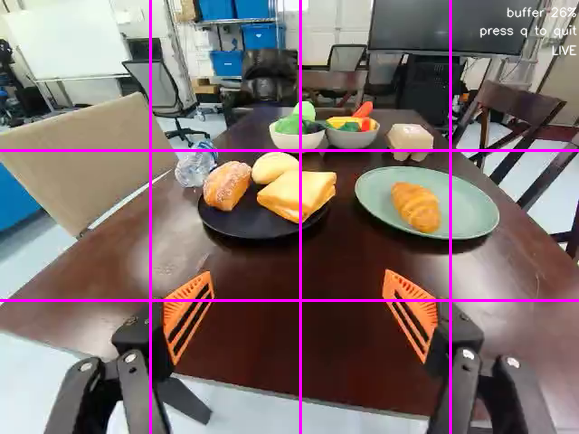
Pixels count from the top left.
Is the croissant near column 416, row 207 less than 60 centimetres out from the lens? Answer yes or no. Yes.
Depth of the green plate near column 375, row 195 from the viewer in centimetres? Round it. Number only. 44
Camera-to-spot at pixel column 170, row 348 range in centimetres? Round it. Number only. 12
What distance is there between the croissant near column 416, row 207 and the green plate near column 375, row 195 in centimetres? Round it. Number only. 9
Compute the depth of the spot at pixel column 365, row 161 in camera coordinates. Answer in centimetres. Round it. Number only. 59
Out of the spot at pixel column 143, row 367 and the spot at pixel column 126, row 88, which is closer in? spot at pixel column 143, row 367
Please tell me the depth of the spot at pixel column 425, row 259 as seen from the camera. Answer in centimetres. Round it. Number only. 31
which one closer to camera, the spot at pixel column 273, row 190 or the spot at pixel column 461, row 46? spot at pixel column 273, row 190
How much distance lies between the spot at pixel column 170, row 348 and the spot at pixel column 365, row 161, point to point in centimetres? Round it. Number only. 59
